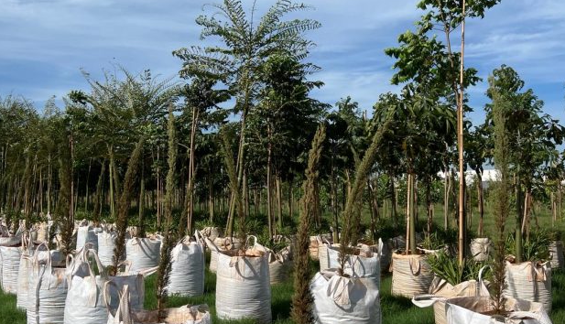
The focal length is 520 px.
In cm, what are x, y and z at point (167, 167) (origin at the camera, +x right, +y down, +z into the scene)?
(-346, 18, 1550)

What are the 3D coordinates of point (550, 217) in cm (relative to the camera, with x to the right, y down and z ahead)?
(1369, 283, 2703)

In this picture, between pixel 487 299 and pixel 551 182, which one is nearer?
pixel 487 299

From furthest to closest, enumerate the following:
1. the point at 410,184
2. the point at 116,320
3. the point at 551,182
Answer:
the point at 551,182 → the point at 410,184 → the point at 116,320

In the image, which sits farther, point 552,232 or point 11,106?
point 11,106

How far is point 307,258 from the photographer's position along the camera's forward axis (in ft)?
9.11

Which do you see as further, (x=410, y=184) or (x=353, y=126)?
(x=353, y=126)

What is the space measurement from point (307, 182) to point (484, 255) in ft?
24.6

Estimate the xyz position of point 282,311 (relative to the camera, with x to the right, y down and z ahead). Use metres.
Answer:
(0.00, 1.74, 6.06)

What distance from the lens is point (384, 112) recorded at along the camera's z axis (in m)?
7.32

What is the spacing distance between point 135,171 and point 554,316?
4799 millimetres

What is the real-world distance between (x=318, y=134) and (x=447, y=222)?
8673mm

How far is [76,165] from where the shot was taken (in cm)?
1859

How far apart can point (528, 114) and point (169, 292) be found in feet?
17.4

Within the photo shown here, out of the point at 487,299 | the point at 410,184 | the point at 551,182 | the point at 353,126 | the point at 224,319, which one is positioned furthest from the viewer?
the point at 551,182

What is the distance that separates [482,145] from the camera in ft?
26.9

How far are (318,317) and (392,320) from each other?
1623mm

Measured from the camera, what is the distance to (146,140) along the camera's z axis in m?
13.3

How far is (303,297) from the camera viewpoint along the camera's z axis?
2773 millimetres

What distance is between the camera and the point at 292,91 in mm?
9948

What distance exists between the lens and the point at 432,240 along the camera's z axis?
9369 mm

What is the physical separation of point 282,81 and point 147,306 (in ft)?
17.0

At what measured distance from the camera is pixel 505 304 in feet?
12.7
